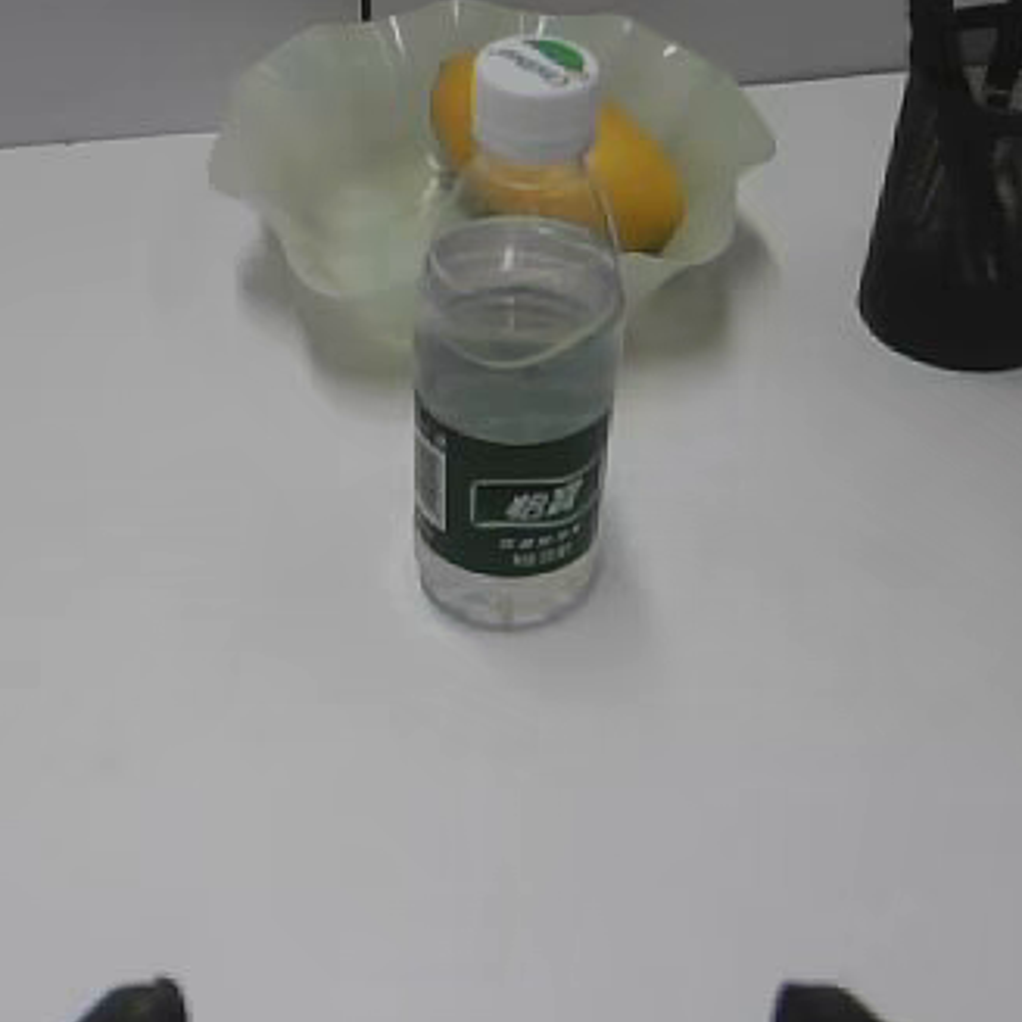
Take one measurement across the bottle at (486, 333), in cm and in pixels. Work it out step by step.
Actual size ≈ 5.5 cm
Endpoints: (415, 333), (618, 333)
Size in the image = 618 − 415 = 203 px
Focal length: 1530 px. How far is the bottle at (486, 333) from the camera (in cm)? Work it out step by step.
Distance from the camera = focal length × actual size ÷ size in the image = 1530 × 5.5 ÷ 203 = 41.5 cm
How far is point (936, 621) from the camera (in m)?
0.483
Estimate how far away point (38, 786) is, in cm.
43.9
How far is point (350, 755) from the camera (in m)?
0.446
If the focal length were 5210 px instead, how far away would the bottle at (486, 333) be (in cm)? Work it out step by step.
Distance from the camera = focal length × actual size ÷ size in the image = 5210 × 5.5 ÷ 203 = 141.2 cm
